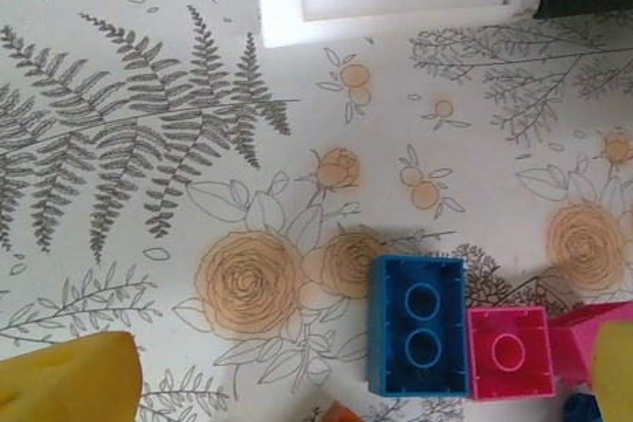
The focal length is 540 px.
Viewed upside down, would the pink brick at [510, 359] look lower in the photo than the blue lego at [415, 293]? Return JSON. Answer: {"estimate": "no"}
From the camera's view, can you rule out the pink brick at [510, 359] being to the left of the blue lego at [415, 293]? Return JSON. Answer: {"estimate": "yes"}
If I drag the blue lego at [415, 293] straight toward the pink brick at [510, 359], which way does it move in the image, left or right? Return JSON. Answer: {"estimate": "right"}
